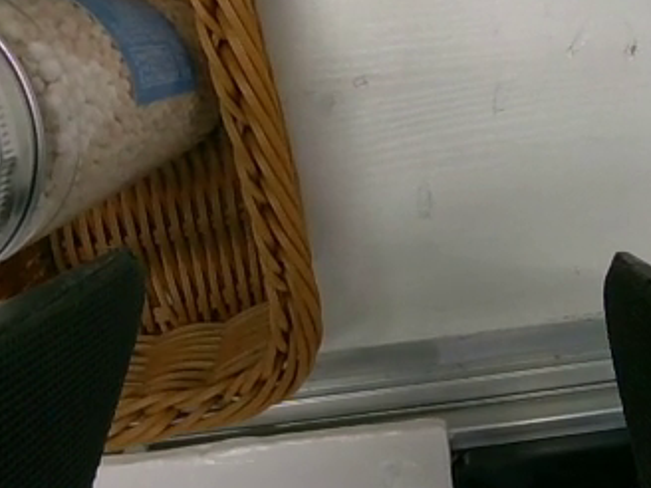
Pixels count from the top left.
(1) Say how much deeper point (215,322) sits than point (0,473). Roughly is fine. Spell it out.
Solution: Twenty centimetres.
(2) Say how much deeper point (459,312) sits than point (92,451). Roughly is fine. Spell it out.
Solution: Eighteen centimetres.
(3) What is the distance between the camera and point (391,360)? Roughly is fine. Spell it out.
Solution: Thirty-two centimetres.
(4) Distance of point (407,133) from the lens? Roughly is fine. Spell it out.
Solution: Twenty-nine centimetres.
